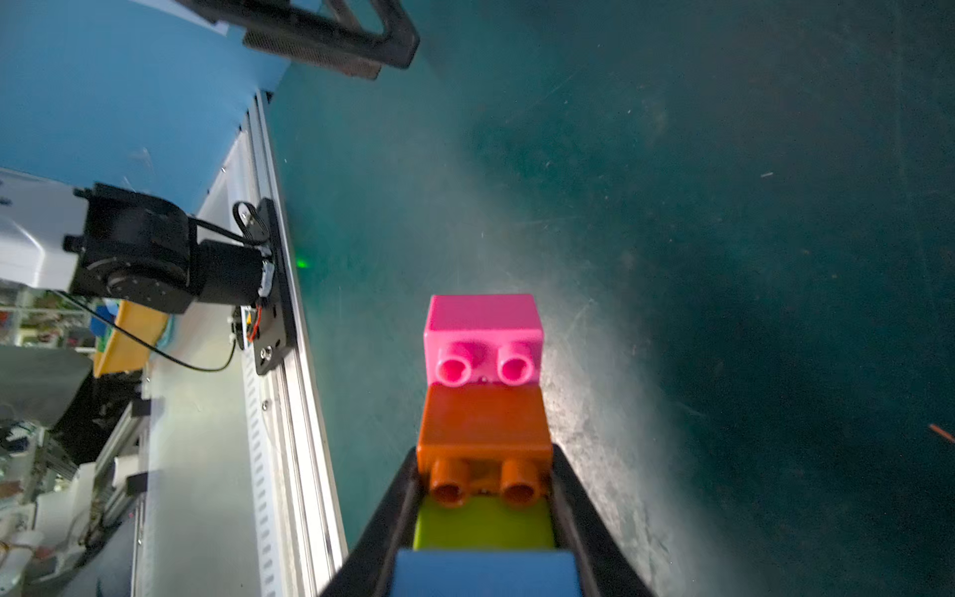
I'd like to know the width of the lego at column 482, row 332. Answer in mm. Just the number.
32
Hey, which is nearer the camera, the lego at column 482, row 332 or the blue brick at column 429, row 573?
blue brick
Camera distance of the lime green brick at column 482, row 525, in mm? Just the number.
74
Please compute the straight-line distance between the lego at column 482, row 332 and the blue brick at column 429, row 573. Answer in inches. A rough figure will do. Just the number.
2
